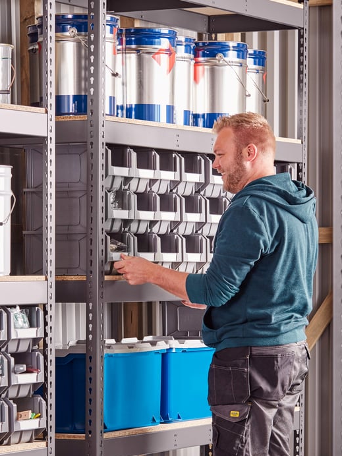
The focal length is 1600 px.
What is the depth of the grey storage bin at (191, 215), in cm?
879.9
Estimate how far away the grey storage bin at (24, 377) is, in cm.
719.7
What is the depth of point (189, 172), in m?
8.750
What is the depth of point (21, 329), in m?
7.147
